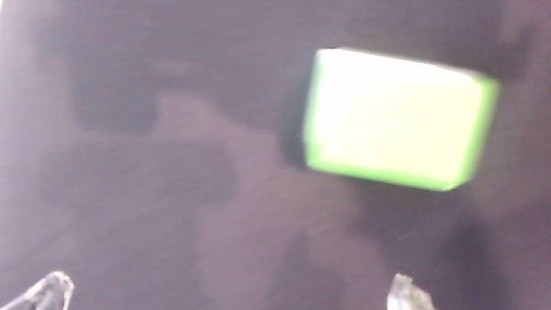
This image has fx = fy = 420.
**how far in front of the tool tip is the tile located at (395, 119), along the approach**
The along-axis distance from the fingertips to the tile located at (395, 119) works out to 44 mm.

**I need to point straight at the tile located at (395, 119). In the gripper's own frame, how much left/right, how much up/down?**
The in-plane displacement from the gripper axis to the tile located at (395, 119) amounts to 47 mm right and 21 mm up.

